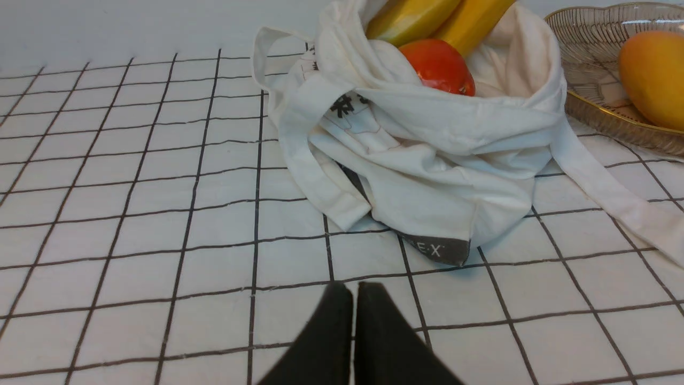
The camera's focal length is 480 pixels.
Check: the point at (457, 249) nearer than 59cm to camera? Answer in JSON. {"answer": true}
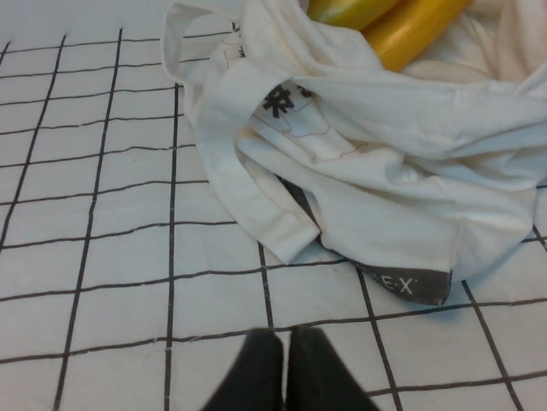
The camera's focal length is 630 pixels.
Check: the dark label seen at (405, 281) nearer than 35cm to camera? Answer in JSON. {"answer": true}
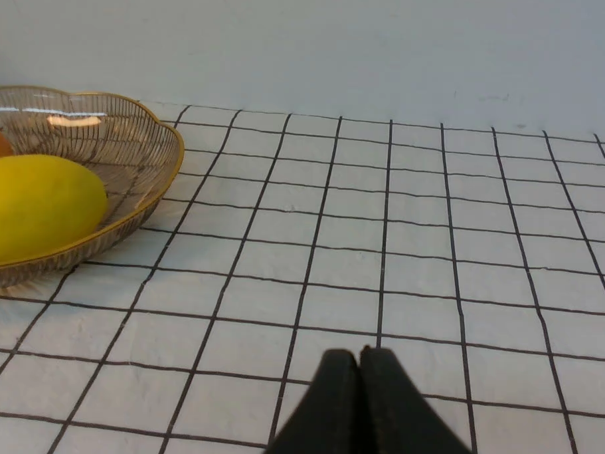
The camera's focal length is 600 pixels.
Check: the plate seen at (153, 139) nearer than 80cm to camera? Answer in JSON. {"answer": true}
